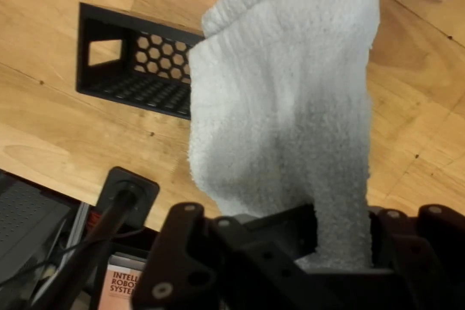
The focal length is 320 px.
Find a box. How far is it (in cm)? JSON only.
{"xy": [107, 21], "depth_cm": 26.0}
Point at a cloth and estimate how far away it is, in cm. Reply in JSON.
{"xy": [279, 108], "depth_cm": 15.9}
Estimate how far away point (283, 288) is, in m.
0.081
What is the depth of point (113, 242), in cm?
99.7
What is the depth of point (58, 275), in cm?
30.8
